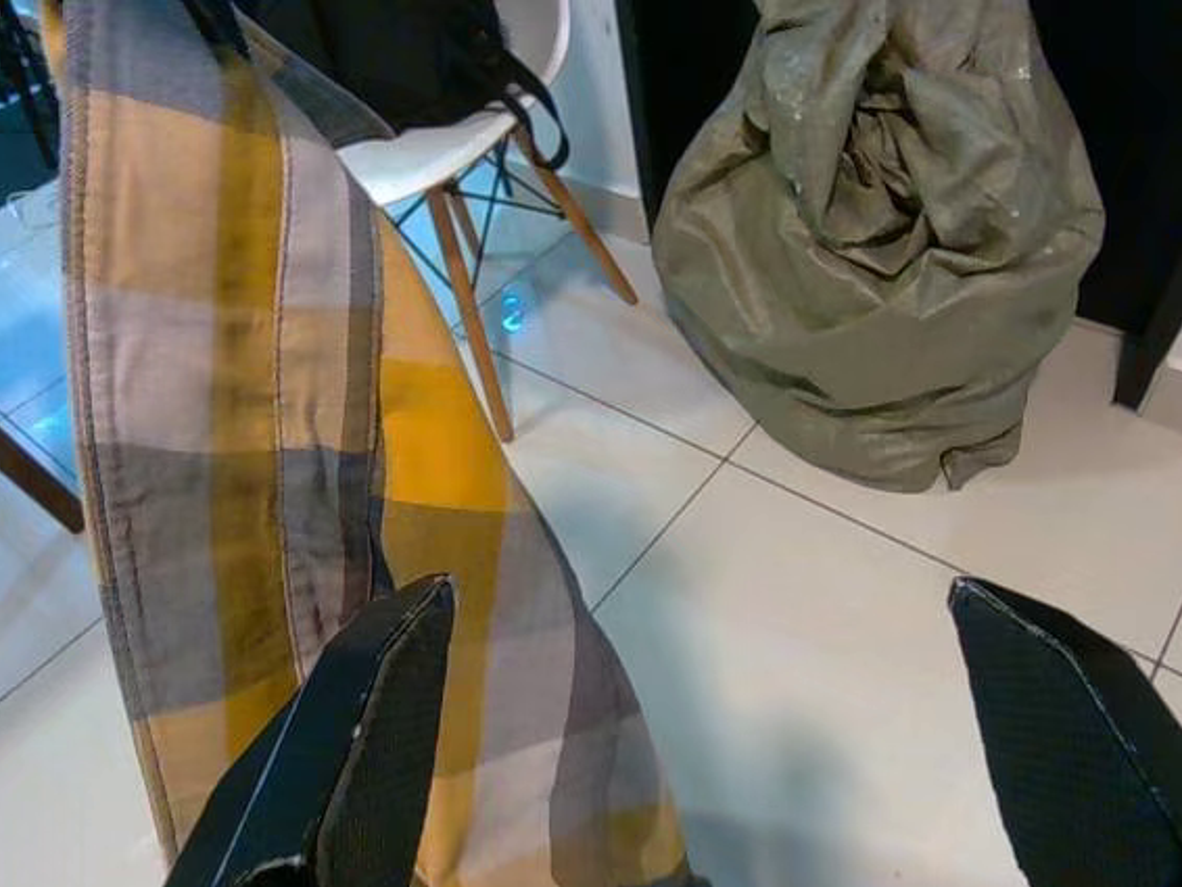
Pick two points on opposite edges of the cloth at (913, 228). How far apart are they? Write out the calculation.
Physical size ≈ 50.7 cm
Opposite edges: (695, 138), (1077, 297)
Size in pixels = √((1077 − 695)² + (297 − 138)²) = 414 px
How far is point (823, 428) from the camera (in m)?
1.067
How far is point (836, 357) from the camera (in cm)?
96.8
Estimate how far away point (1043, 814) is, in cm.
8.8
